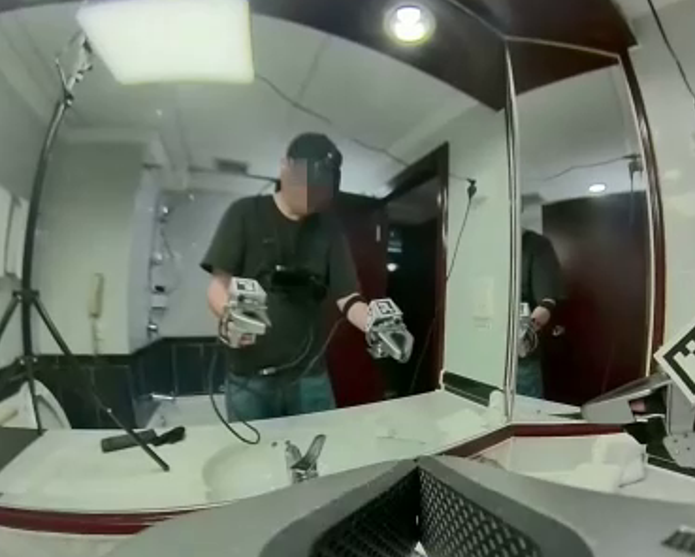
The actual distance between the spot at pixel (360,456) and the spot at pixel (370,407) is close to 14 inches.
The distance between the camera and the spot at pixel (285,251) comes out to 38 inches.
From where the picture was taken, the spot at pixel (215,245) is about 36 inches away.
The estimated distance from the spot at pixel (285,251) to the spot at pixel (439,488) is 36 inches.
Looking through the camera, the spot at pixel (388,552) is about 3 inches away.
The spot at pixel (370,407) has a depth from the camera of 39 inches.
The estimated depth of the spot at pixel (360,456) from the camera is 26 inches.
